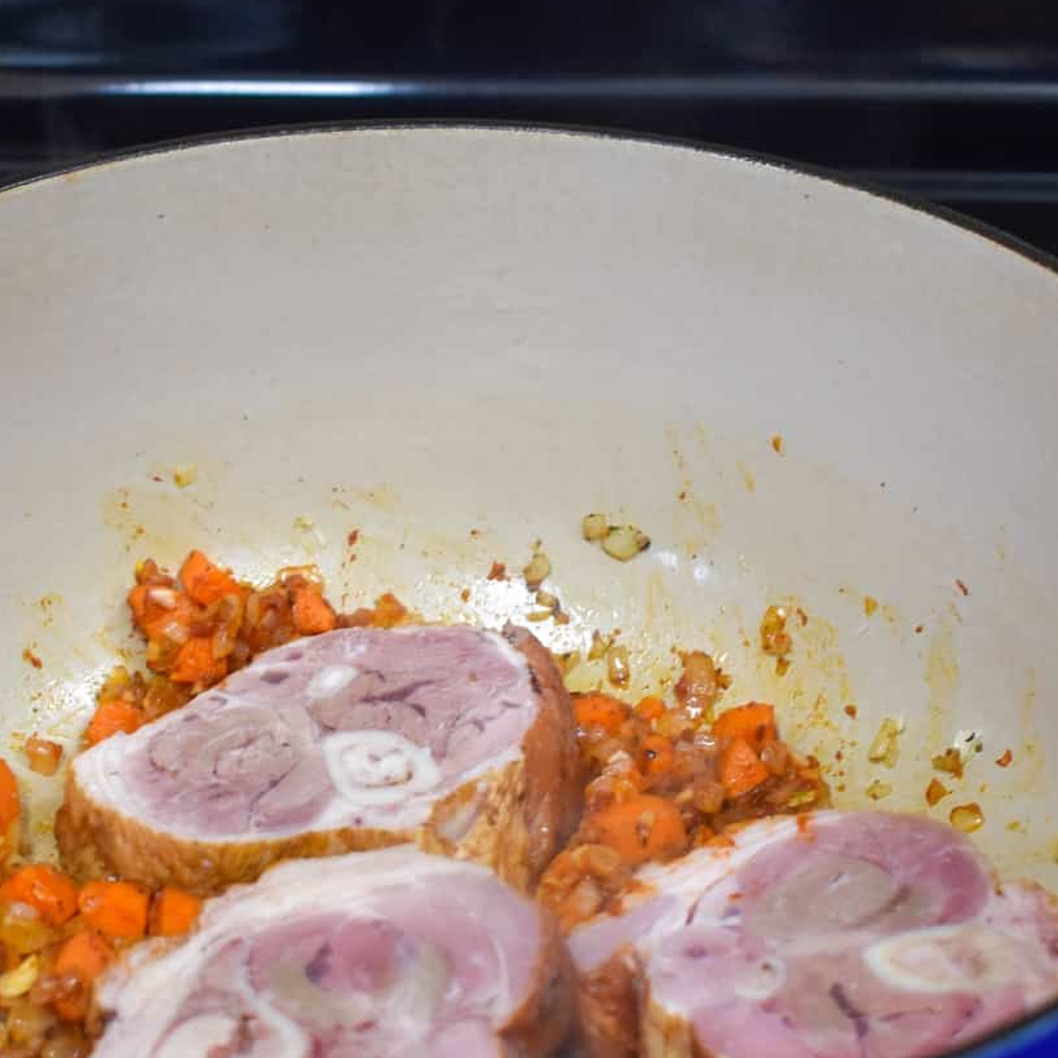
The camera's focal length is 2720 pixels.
**Question:** how far between the pink ham meat near (337, 761) and the diced carrot near (640, 828)
Answer in m. Roughly is fine.
**Answer:** Close to 0.06 m.

**Question:** Tell me the distance from the camera to the pink ham meat near (337, 761). Answer in m. Roughly is fine.
**Answer:** I'd say 0.49 m.

**Question:** How far away from the viewer does the diced carrot near (640, 828) sit? Answer in m. Roughly is fine.
**Answer:** It's about 0.50 m away.

**Question:** The spot at pixel (339, 516) and the spot at pixel (822, 88): how much farther off is the second one? Answer in m. Roughly is fine.
**Answer:** 0.09 m behind.

**Question:** From this vantage point, how far off is the spot at pixel (53, 1009)? Answer in m. Roughly is fine.
**Answer:** The depth is 0.46 m.

**Question:** distance from camera to the spot at pixel (963, 636)? Answer in m. Roughly is fine.
**Answer:** The camera is 0.51 m from the spot at pixel (963, 636).

